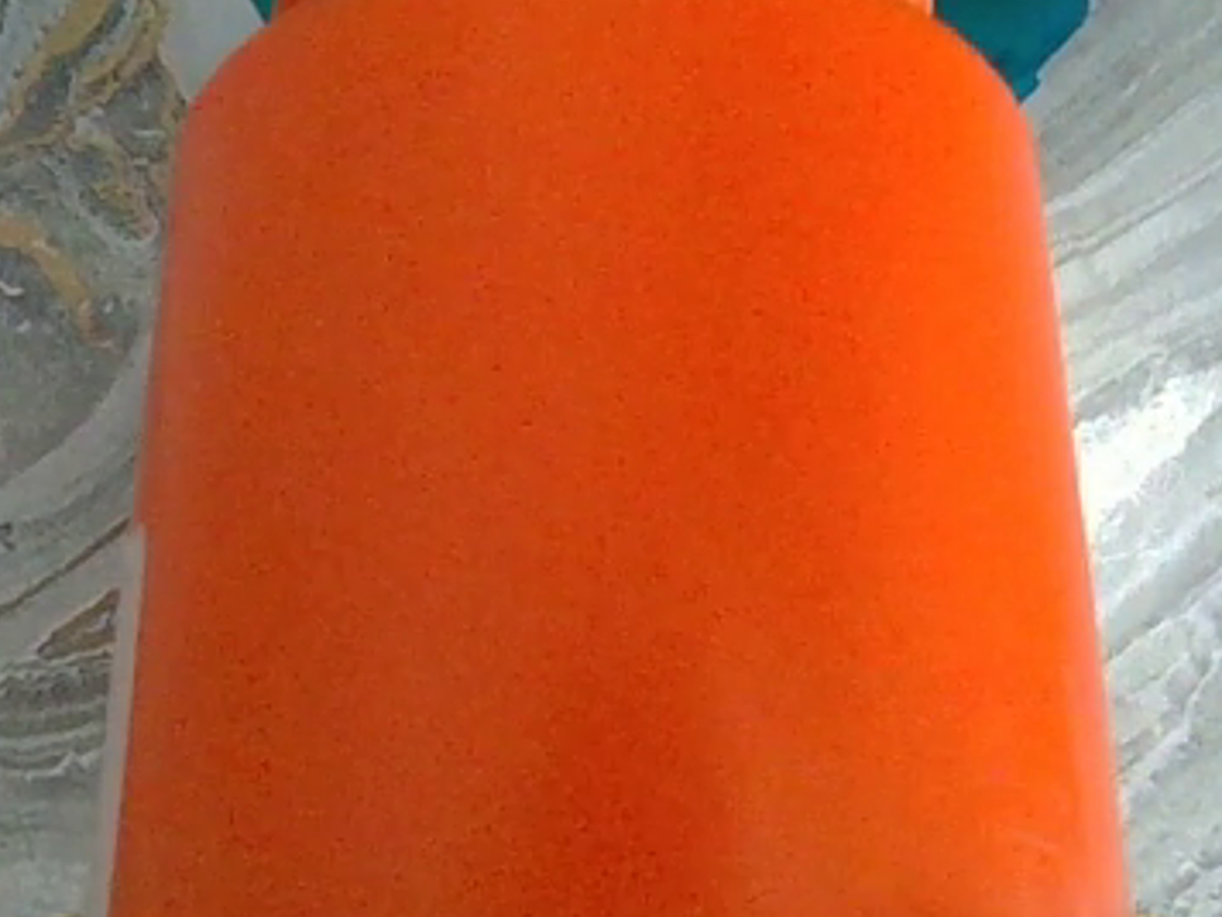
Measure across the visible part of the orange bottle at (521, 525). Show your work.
True span ≈ 4.8 cm
Edge pixels: (142, 525), (1079, 525)
Apparent span = 1079 - 142 = 937 px
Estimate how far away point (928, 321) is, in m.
0.07
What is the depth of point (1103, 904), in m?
0.06
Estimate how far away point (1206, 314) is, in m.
0.15
